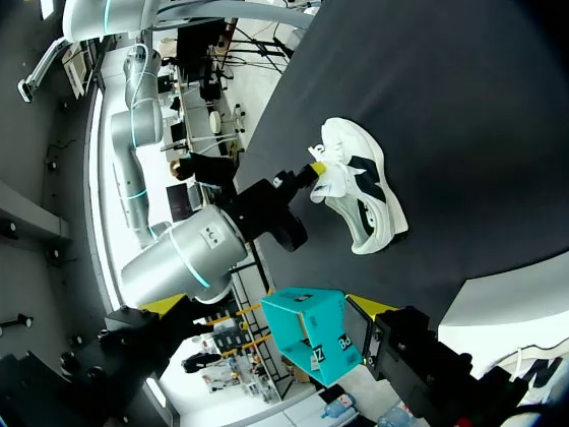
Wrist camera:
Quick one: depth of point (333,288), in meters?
That's 0.65 m.

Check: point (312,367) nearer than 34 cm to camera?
Nope.

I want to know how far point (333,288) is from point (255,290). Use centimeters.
My estimate is 302 cm.

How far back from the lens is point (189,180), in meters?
It's about 3.29 m away.

